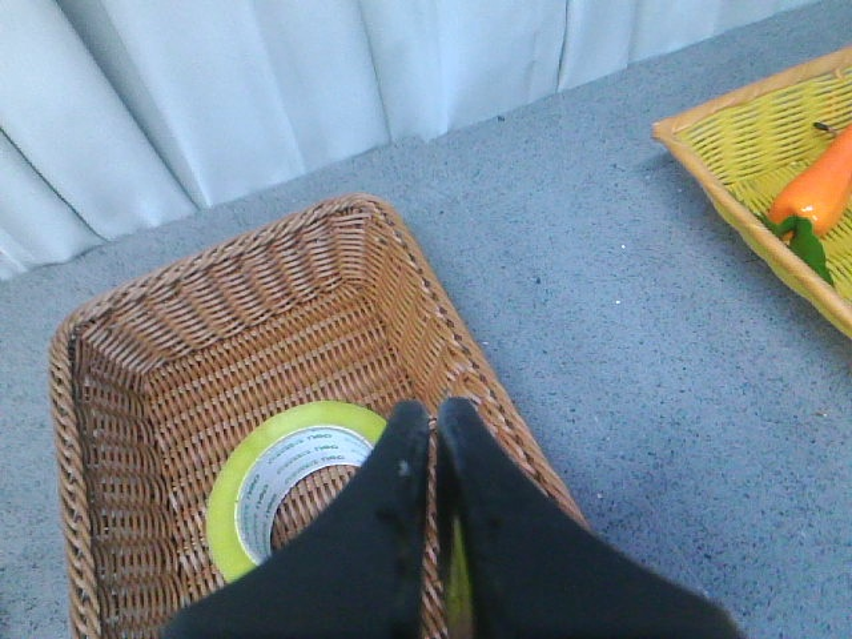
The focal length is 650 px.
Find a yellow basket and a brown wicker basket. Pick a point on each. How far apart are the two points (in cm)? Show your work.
Yellow basket: at (743, 143), depth ≈ 48.7 cm
Brown wicker basket: at (321, 305), depth ≈ 47.8 cm
Gap in the image plane ≈ 33.2 cm
Depth gap = 48.7 − 47.8 = 0.9 cm
Straight-line distance = √(gap in the image plane² + depth gap²) = √(33.2² + 0.9²) = 33.2 cm
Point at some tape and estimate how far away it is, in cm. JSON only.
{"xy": [314, 435], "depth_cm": 36.9}
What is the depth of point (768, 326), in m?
0.44
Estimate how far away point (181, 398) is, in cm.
44.7
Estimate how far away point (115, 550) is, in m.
0.36
